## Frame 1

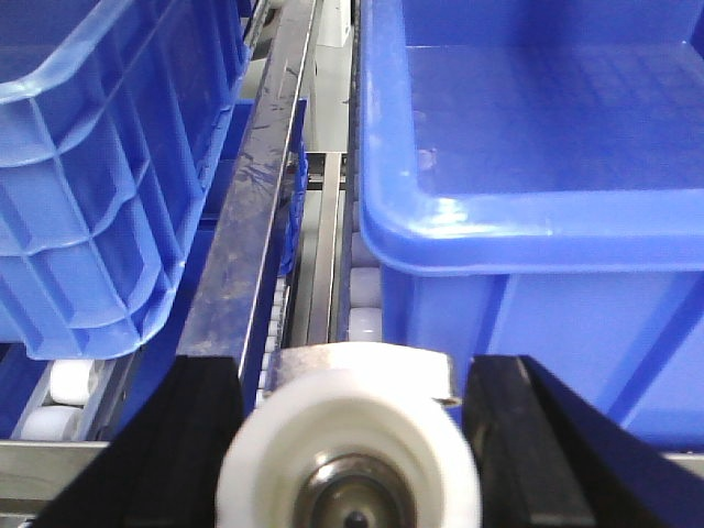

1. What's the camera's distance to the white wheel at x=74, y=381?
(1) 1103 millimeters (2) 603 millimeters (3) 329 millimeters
(3)
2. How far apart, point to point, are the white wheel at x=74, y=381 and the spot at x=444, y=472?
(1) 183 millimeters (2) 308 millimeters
(2)
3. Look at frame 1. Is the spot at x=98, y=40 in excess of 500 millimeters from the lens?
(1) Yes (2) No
(2)
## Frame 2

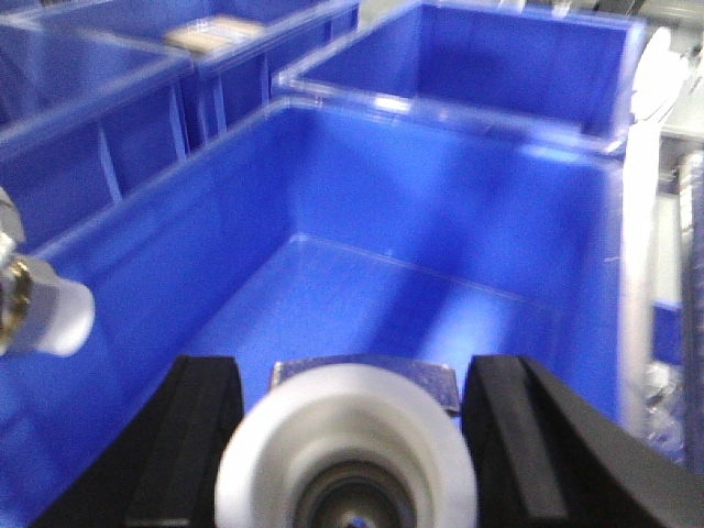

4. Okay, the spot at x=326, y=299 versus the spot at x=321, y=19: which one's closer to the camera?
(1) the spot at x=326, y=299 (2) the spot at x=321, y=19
(1)
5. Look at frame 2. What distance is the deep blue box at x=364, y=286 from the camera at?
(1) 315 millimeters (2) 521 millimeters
(2)
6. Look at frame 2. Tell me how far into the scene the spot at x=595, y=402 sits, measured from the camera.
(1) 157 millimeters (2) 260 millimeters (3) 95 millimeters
(2)
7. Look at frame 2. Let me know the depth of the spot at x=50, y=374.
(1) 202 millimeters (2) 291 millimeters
(2)
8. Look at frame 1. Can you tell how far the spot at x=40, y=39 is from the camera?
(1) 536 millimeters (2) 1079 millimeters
(1)
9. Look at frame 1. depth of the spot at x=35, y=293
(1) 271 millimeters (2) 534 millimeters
(1)
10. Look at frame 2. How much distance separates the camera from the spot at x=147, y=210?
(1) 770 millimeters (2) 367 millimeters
(2)
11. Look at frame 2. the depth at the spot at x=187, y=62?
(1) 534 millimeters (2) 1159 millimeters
(1)
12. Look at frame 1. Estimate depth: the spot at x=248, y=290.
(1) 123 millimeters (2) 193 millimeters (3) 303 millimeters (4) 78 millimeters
(3)
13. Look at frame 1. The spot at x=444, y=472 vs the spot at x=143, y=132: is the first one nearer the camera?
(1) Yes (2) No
(1)
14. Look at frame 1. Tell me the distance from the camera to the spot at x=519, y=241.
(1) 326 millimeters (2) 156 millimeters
(2)
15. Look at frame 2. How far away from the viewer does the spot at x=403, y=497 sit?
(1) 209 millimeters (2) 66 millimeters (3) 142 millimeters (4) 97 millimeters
(4)
